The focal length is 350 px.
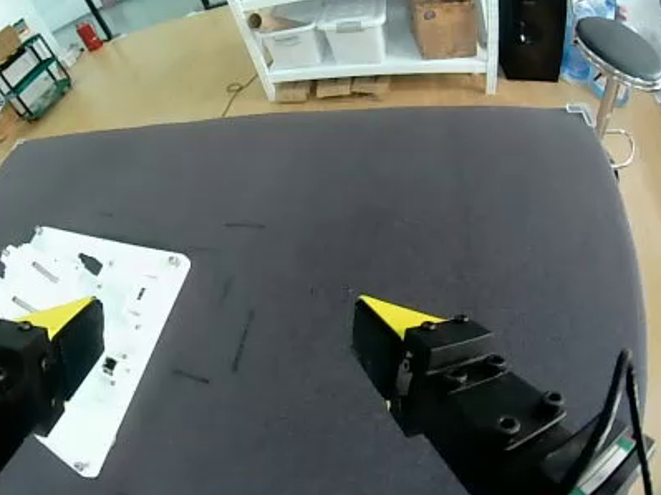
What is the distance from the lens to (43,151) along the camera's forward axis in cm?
55.1

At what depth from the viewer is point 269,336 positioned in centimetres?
29.2

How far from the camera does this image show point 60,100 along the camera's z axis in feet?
7.305

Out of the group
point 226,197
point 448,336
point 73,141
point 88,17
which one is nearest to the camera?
point 448,336

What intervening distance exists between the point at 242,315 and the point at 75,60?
13.701 ft

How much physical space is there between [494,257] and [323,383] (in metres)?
0.177

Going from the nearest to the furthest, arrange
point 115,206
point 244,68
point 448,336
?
point 448,336 → point 115,206 → point 244,68

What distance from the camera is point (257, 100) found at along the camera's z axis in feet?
5.163

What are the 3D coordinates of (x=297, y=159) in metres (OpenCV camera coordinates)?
(-0.037, -0.100, 0.393)

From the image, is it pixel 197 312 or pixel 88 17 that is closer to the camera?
pixel 197 312

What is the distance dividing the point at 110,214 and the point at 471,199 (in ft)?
1.453

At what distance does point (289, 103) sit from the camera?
60.19 inches

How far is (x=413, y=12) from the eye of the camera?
1176 mm

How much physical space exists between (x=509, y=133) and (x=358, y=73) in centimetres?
118.9

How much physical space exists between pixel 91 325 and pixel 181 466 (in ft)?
0.727

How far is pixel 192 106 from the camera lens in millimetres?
1655

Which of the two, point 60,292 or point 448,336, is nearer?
point 448,336

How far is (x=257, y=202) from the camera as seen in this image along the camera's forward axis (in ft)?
1.215

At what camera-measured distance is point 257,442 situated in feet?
0.802

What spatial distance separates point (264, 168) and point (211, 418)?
27.8 centimetres

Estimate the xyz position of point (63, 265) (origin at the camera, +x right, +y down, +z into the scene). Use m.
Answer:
(-0.332, 0.039, 0.354)

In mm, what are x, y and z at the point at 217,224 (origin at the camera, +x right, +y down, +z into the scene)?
(-121, -24, 365)

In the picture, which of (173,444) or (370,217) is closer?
(173,444)
